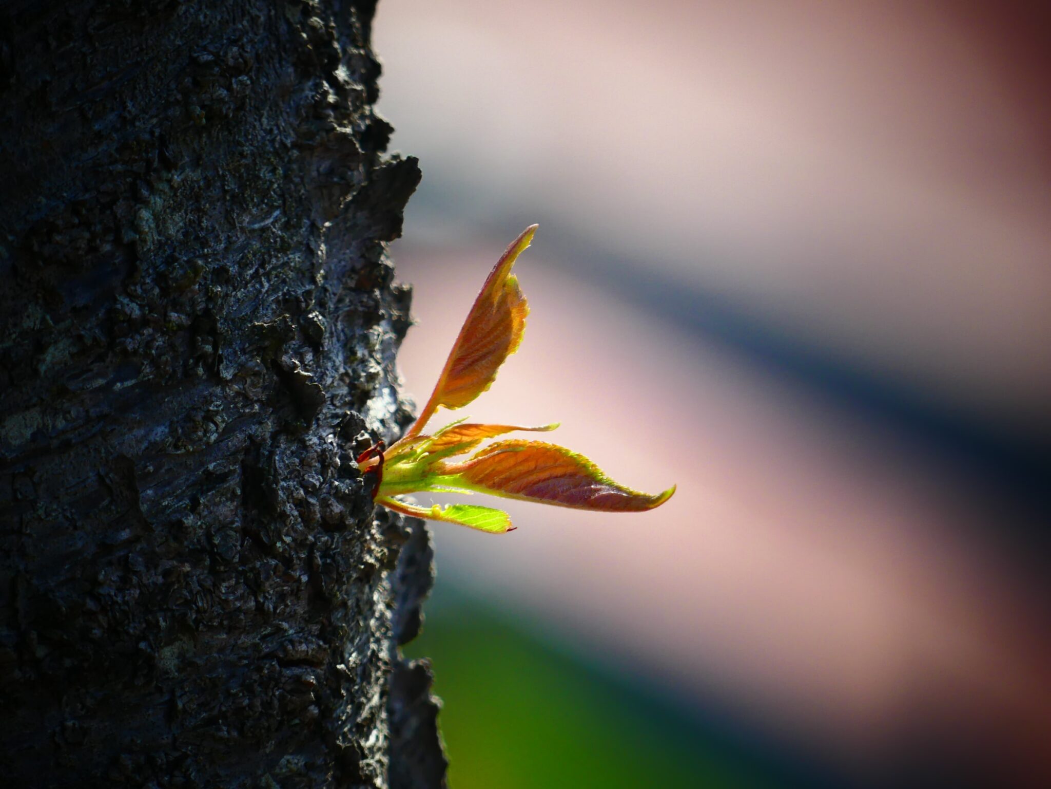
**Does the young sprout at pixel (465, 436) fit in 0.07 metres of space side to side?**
yes

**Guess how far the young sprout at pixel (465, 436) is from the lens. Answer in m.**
0.14

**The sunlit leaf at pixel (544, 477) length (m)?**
0.03

